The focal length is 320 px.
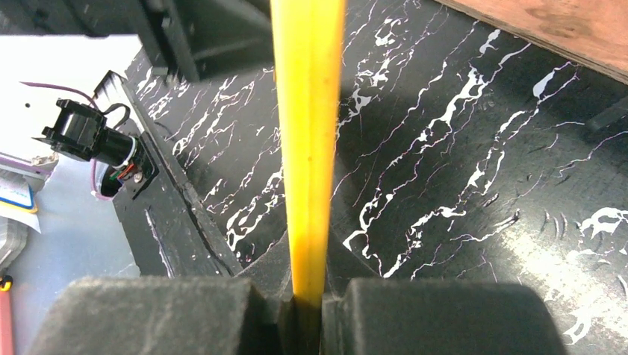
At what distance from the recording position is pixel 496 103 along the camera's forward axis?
0.299 metres

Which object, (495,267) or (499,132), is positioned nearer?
(495,267)

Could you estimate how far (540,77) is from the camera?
287mm

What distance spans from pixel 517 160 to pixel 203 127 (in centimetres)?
43.6

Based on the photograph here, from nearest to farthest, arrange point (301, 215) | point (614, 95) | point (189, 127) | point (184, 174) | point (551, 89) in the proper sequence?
point (301, 215), point (614, 95), point (551, 89), point (184, 174), point (189, 127)

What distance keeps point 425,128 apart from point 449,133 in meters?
0.025

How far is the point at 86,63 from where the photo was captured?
0.739 metres

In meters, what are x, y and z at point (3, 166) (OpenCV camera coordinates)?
(-0.717, -0.025, 0.740)

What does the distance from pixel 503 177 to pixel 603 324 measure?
0.120 meters

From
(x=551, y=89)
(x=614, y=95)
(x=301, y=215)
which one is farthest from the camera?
(x=551, y=89)

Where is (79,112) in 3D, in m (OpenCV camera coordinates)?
(-0.363, -0.100, 0.497)

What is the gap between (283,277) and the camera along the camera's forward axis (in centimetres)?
8.0

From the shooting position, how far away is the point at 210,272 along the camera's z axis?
0.410 m

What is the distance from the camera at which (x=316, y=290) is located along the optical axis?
0.248 feet

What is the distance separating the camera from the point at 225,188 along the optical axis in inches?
17.58

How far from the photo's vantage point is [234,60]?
22.8 centimetres

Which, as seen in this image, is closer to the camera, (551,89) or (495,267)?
(495,267)

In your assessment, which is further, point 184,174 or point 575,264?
point 184,174

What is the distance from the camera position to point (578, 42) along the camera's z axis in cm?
27.0

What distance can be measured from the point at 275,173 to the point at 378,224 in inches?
6.01

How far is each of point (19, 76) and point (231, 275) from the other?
2.288ft

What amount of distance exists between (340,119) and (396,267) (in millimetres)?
182

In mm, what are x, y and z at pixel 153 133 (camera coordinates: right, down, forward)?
(-296, -81, 595)
